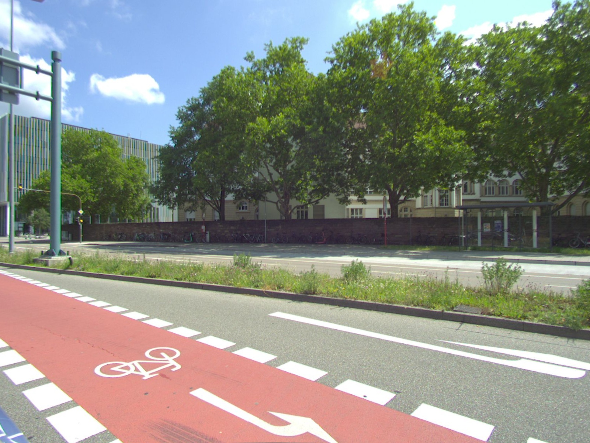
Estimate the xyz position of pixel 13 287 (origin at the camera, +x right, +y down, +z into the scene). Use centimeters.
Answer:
(-687, 157, 867)

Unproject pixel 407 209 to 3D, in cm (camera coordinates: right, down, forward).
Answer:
(1804, -194, 6013)

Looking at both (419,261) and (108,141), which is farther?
(108,141)

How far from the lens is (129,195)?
5160 cm

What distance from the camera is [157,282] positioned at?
877 cm

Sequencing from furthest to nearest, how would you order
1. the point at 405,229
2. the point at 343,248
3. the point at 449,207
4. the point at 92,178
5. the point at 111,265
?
the point at 449,207
the point at 92,178
the point at 405,229
the point at 343,248
the point at 111,265

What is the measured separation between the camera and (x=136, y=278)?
9.33 m

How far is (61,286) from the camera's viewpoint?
8.76 meters

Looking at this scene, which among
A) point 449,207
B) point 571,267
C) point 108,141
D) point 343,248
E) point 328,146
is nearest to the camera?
point 571,267

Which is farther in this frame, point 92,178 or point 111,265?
point 92,178

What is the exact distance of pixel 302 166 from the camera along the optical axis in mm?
26696

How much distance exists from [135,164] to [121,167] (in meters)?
7.91

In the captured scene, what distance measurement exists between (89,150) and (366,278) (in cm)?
5450

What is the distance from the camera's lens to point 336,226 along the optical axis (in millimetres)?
32452

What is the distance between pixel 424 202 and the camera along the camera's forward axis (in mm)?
57500

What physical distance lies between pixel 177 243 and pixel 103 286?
32514 mm

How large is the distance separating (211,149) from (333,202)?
18084 millimetres

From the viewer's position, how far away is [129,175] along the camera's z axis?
54009mm

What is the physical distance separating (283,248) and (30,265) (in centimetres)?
1843

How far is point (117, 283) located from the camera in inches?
359

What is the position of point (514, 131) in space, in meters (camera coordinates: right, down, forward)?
(13.13, -5.22, 22.64)

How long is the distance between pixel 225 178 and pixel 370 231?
14.2m

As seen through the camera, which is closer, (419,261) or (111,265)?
(111,265)
